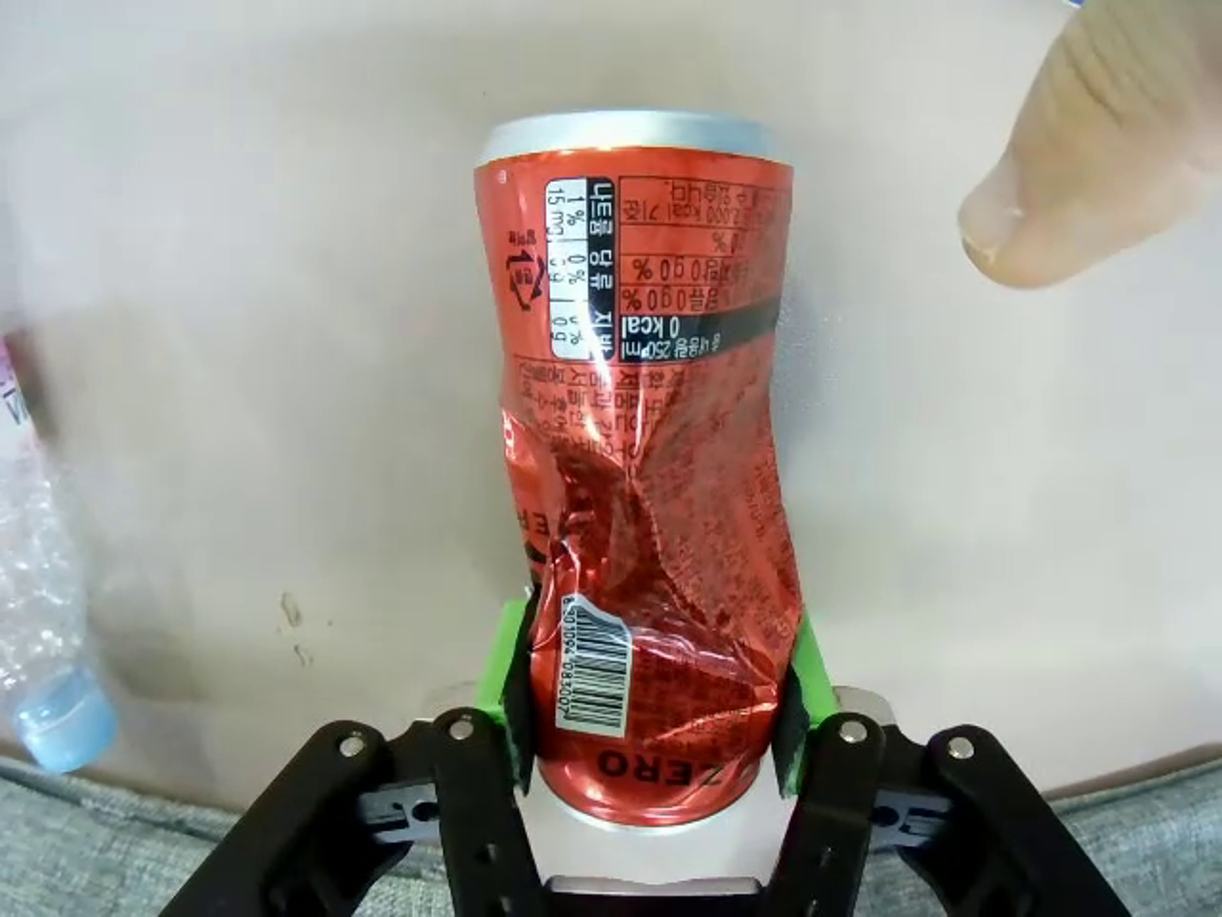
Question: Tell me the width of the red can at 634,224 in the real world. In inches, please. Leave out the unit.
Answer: 1.7

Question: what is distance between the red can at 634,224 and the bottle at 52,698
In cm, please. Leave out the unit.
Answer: 18.6

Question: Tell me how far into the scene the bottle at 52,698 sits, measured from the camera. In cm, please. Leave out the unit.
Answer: 13.3

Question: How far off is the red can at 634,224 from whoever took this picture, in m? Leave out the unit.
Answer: 0.088

